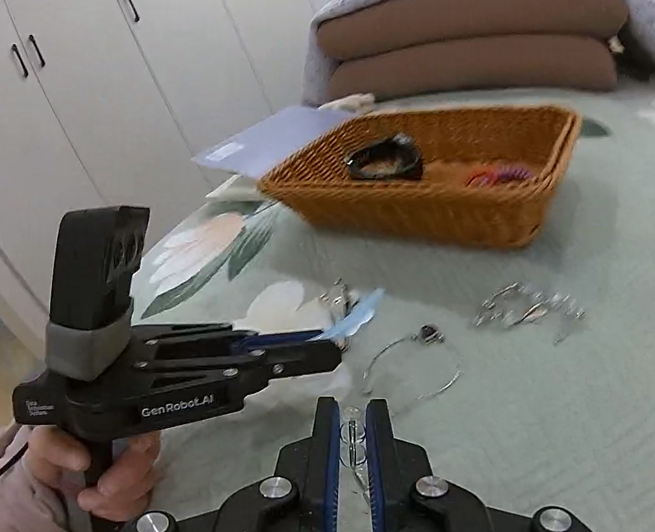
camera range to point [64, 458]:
162 mm.
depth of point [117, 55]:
1052 mm.
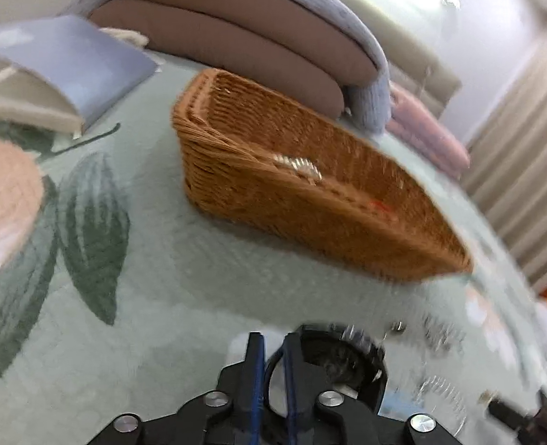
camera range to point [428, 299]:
280 mm.
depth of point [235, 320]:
150 mm.
